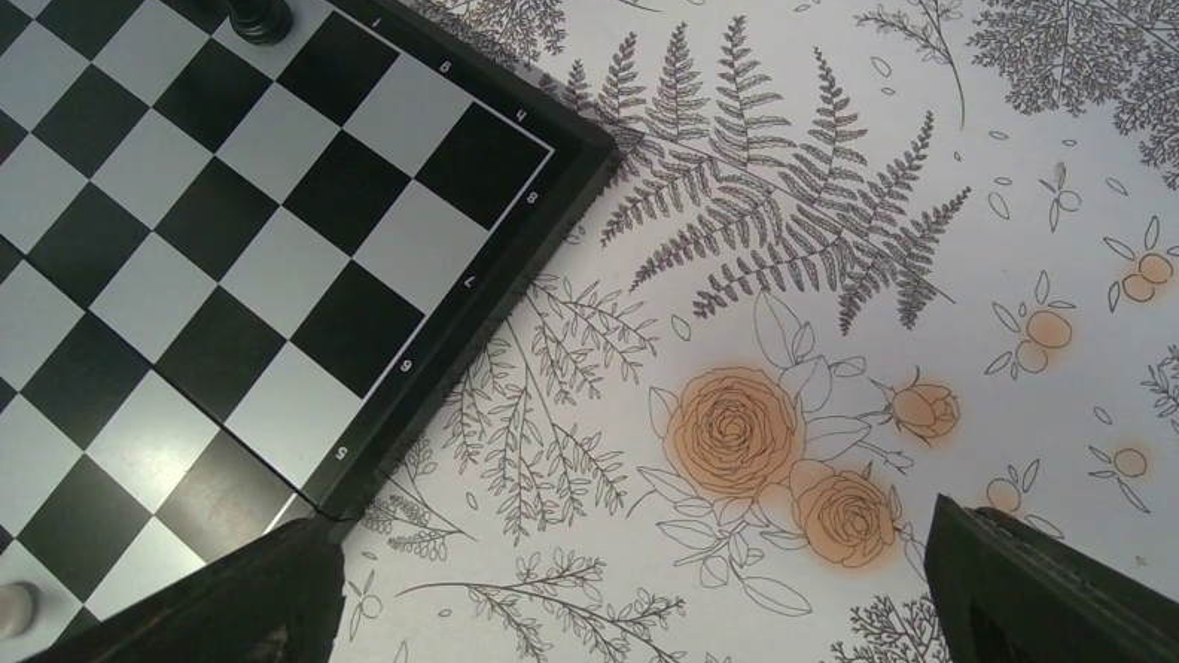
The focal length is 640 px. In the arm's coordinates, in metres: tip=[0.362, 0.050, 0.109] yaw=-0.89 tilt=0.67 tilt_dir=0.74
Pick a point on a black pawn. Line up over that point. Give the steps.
Black pawn: pixel (261, 18)
Where the gripper would land: (666, 509)
Error right in the picture ≈ -0.133 m
Error up in the picture ≈ 0.158 m
Picture right, in the arm's axes = (cos(yaw), sin(yaw)) = (cos(-0.89), sin(-0.89)) = (0.629, -0.777)
Picture up, in the arm's axes = (-sin(yaw), cos(yaw)) = (0.777, 0.629)
Move = error right × picture right + error up × picture up = -0.133 × (0.629, -0.777) + 0.158 × (0.777, 0.629) = (0.039, 0.203) m
Goal = tip + move = (0.362, 0.050) + (0.039, 0.203) = (0.401, 0.253) m
Distance to move = √(0.039² + 0.203²) = 0.207 m
Lined up already (within 0.02 m)? 0.207 ≥ 0.02, so no
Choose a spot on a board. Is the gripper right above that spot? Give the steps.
Board: pixel (286, 206)
Where the gripper would land: (666, 509)
Error right in the picture ≈ -0.121 m
Error up in the picture ≈ 0.094 m
Picture right, in the arm's axes = (cos(yaw), sin(yaw)) = (cos(-0.89), sin(-0.89)) = (0.629, -0.777)
Picture up, in the arm's axes = (-sin(yaw), cos(yaw)) = (0.777, 0.629)
Move = error right × picture right + error up × picture up = -0.121 × (0.629, -0.777) + 0.094 × (0.777, 0.629) = (-0.003, 0.153) m
Goal = tip + move = (0.362, 0.050) + (-0.003, 0.153) = (0.359, 0.203) m
Distance to move = √((-0.003)² + 0.153²) = 0.153 m
Lined up (within 0.02 m)? 0.153 ≥ 0.02, so no
